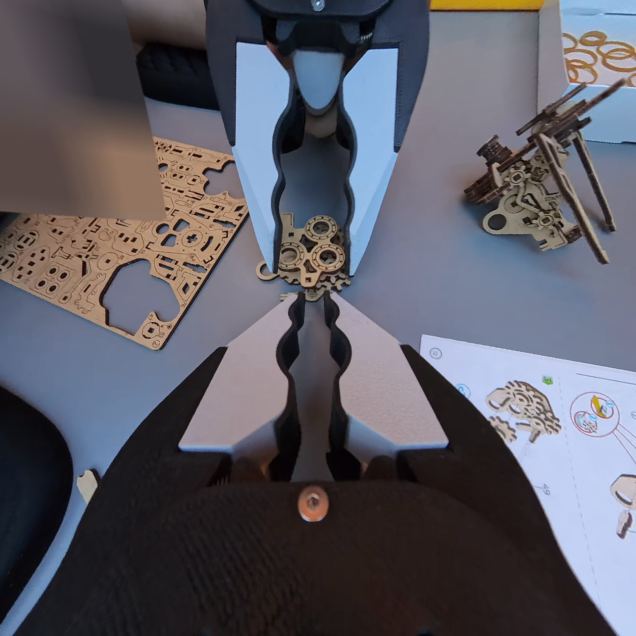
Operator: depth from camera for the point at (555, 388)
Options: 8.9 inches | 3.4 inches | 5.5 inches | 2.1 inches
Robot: 5.5 inches
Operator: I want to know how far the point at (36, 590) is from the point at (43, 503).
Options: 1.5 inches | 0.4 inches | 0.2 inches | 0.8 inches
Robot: 1.5 inches
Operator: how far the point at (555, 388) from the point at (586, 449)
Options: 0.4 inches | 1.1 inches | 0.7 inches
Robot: 1.1 inches
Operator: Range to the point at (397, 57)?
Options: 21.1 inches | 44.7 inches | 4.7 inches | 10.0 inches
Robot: 4.7 inches
